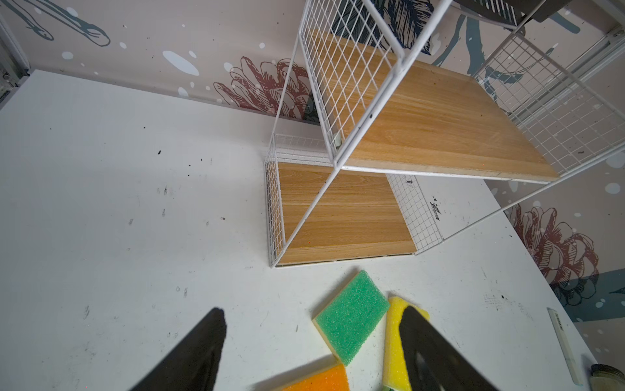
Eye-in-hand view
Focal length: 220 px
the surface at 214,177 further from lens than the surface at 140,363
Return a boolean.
True
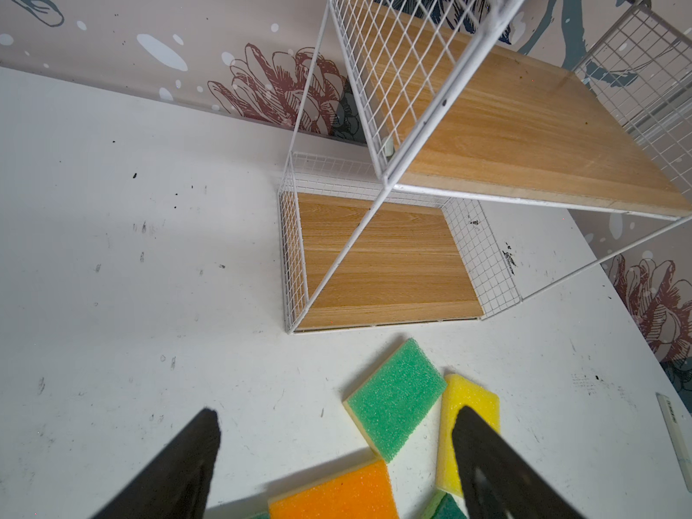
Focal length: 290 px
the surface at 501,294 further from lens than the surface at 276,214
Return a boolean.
True
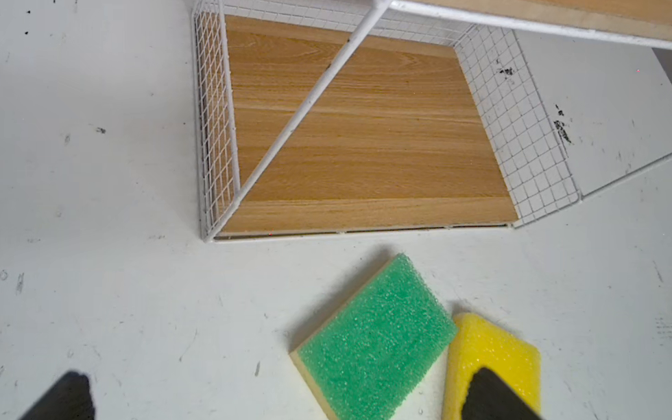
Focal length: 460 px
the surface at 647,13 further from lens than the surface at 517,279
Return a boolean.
False
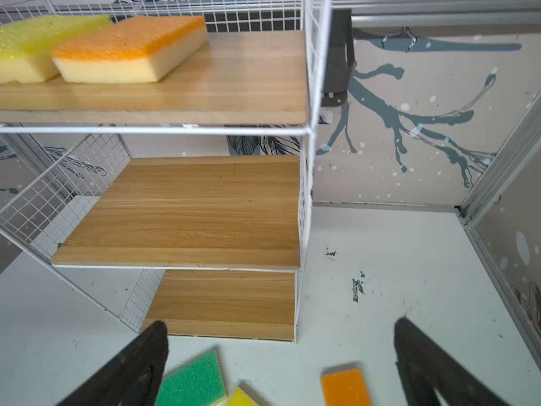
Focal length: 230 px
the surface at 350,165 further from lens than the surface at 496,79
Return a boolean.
True
